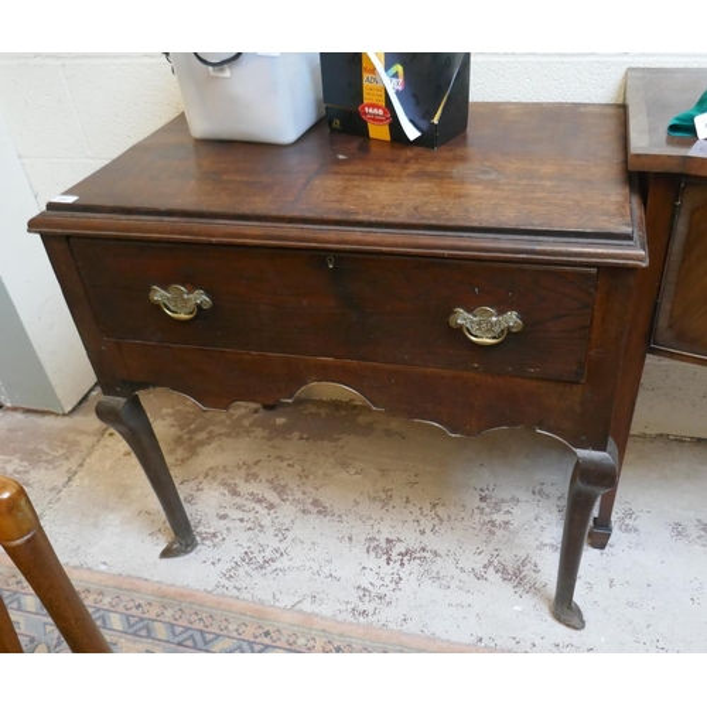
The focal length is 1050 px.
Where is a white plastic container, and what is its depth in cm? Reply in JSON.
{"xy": [250, 95], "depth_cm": 169.2}
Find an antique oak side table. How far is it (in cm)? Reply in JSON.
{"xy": [369, 282], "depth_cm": 149.8}
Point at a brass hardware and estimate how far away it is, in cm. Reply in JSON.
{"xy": [485, 325], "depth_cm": 147.7}
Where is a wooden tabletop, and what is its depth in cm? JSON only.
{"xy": [382, 188], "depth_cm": 154.4}
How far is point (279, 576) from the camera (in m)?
1.975
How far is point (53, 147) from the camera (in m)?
2.235
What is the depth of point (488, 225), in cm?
141.9
